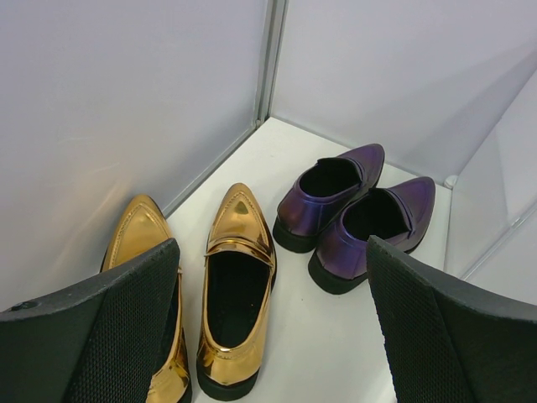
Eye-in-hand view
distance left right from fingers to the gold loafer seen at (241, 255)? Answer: Roughly 35 mm left.
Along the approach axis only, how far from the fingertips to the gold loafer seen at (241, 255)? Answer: Roughly 117 mm ahead of the tips.
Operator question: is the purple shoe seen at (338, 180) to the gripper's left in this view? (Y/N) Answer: N
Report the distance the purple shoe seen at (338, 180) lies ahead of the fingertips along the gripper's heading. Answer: Estimated 267 mm.
